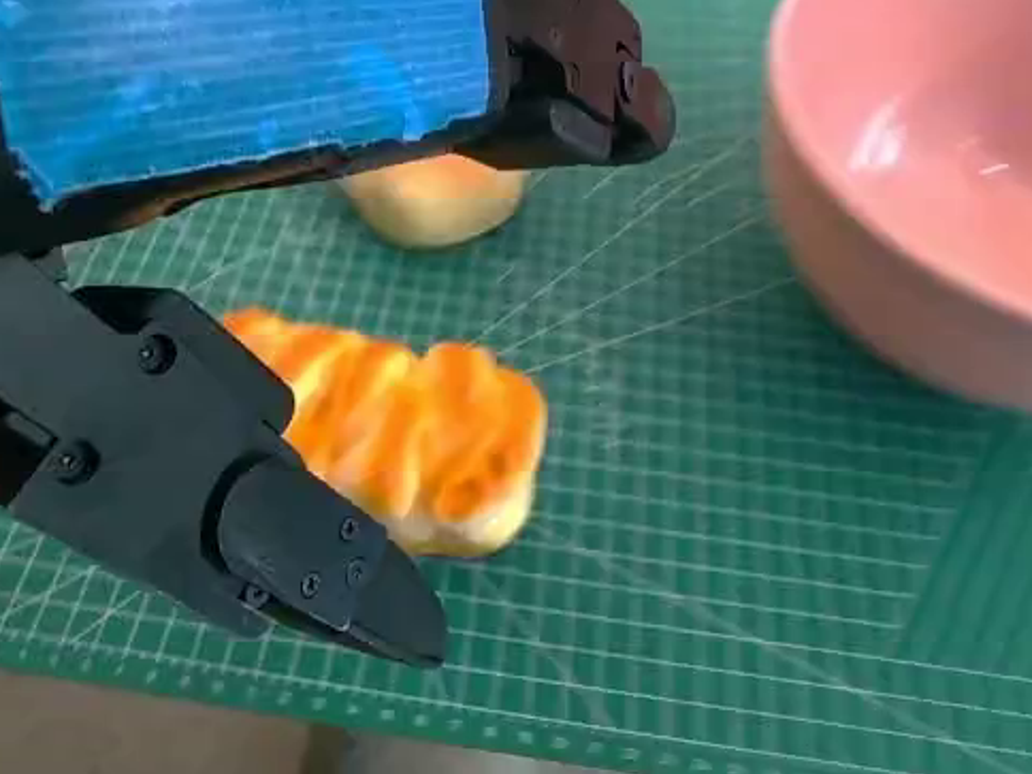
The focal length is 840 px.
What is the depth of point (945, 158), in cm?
33.6
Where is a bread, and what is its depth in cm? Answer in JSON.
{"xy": [442, 201], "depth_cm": 30.9}
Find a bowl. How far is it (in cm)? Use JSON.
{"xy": [973, 139], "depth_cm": 33.6}
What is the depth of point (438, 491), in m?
0.241
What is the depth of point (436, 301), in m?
0.315
